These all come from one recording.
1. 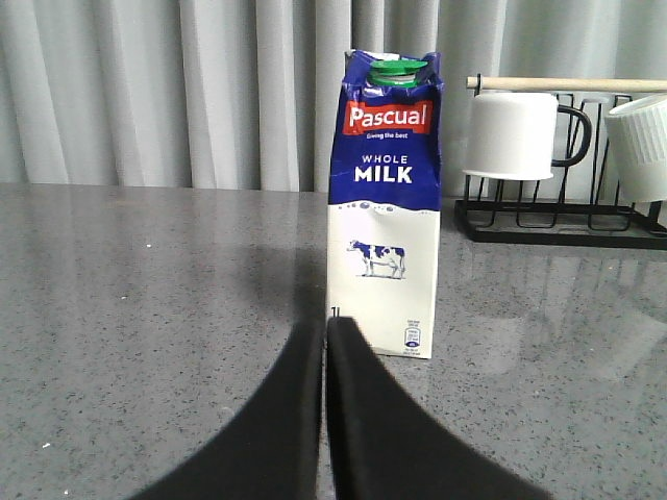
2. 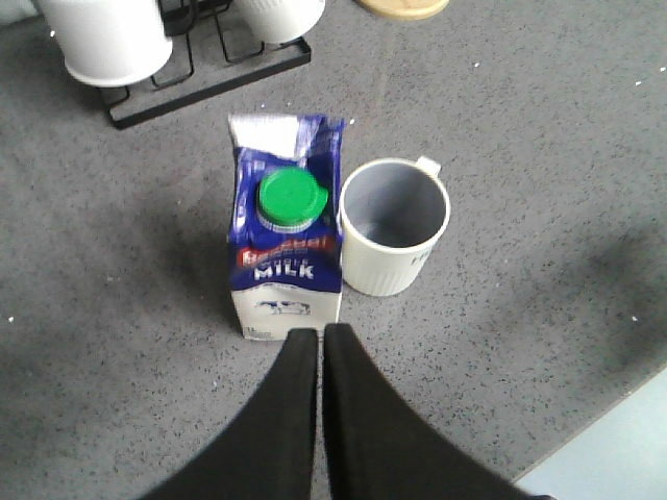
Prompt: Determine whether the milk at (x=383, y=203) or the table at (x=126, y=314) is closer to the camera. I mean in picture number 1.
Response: the milk

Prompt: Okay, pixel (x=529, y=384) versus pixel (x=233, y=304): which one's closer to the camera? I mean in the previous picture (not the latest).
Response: pixel (x=529, y=384)

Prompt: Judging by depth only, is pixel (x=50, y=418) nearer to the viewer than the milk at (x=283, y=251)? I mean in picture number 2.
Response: no

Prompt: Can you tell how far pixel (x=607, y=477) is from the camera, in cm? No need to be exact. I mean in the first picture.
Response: about 26 centimeters

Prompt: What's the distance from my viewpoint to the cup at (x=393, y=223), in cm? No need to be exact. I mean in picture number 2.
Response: about 46 centimeters

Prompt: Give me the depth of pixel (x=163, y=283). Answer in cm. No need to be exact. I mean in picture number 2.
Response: about 45 centimeters

